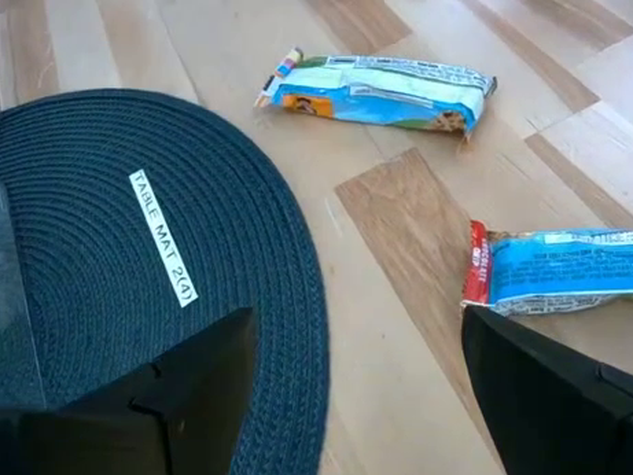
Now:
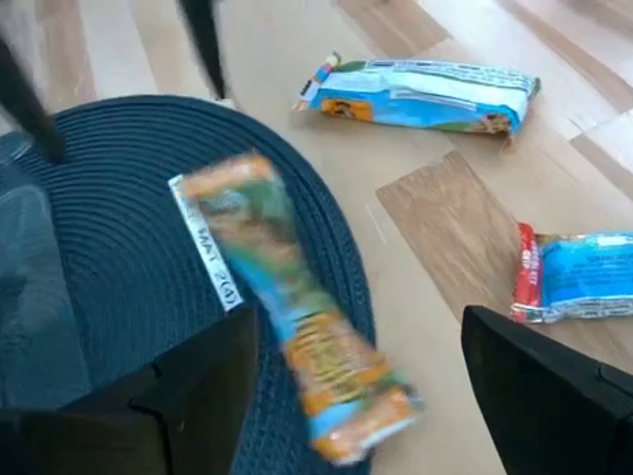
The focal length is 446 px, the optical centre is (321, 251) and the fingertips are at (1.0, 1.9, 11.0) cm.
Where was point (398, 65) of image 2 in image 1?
[359, 61]
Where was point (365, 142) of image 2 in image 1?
[326, 138]
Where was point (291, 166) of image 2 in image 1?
[251, 163]
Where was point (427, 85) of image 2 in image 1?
[386, 82]
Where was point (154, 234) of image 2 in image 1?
[113, 229]
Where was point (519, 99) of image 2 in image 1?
[475, 97]
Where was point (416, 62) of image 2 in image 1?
[377, 59]
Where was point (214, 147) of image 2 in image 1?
[176, 143]
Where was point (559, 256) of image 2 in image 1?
[507, 253]
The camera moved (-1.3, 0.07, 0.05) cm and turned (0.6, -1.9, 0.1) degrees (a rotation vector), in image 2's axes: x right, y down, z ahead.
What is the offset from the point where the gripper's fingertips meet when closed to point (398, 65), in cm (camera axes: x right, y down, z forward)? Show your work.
Same point in image 1: (359, 61)
Lens distortion: small
Corrected for the turn = (359, 61) rotated by (-0.6, 1.9, -0.1) degrees = (373, 66)
Shift in x = 373 - 398 = -25 px
Pixels from centre = 373 - 321 = 52 px
Depth = (focal length * move right - pixels from centre * move ahead) / shift = (446 * (-1.3) - 52 * 0.05) / (-25) = (-579.8 - 2.6) / (-25) = -582.4 / (-25) = 23.3 cm
Right of the camera = (x - centre x) * depth / focal length = (398 - 321) * 23.3 / 446 = 4.0 cm
Down from the camera = (y - centre y) * depth / focal length = (65 - 251) * 23.3 / 446 = -9.7 cm
From the fingertips = (right, down, depth) - fingertips = (4.0, -9.7, 23.3) - (1.0, 1.9, 11.0) = (3.0, -11.6, 12.3) cm
If I closed now, would that point be between the fingertips? no
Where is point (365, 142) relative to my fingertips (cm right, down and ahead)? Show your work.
Same point in image 1: (326, 138)
Lens distortion: small
Corrected for the turn = (326, 138) rotated by (-0.6, 1.9, -0.1) degrees = (341, 143)
Shift in x = 341 - 365 = -24 px
Pixels from centre = 341 - 321 = 20 px
Depth = (focal length * move right - pixels from centre * move ahead) / shift = (446 * (-1.3) - 20 * 0.05) / (-24) = (-579.8 - 1) / (-24) = -580.8 / (-24) = 24.2 cm
Right of the camera = (x - centre x) * depth / focal length = (365 - 321) * 24.2 / 446 = 2.4 cm
Down from the camera = (y - centre y) * depth / focal length = (142 - 251) * 24.2 / 446 = -5.9 cm
From the fingertips = (right, down, depth) - fingertips = (2.4, -5.9, 24.2) - (1.0, 1.9, 11.0) = (1.4, -7.8, 13.2) cm
If I closed now, would that point be between the fingertips? no
